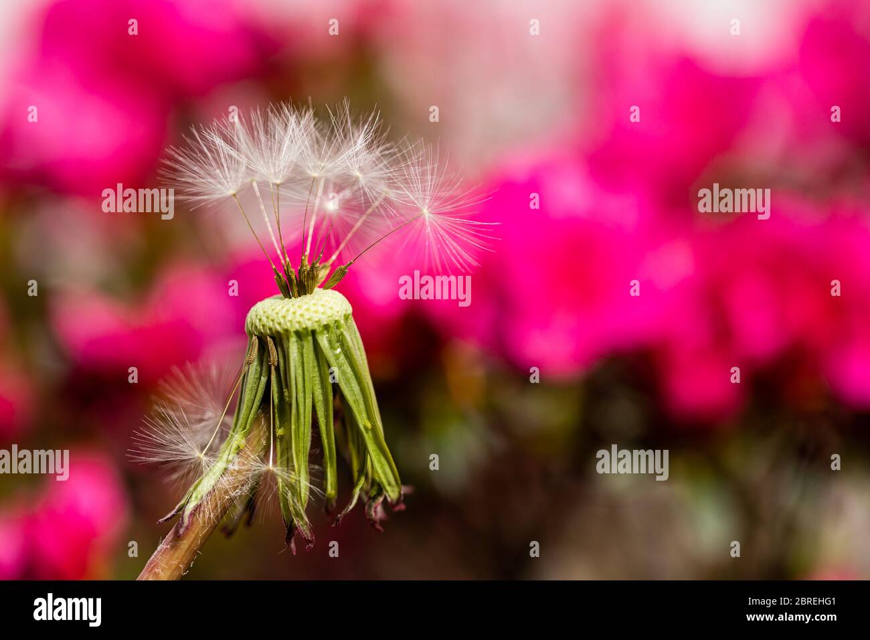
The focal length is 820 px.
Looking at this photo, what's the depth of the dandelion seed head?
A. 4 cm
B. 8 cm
B. 8 cm
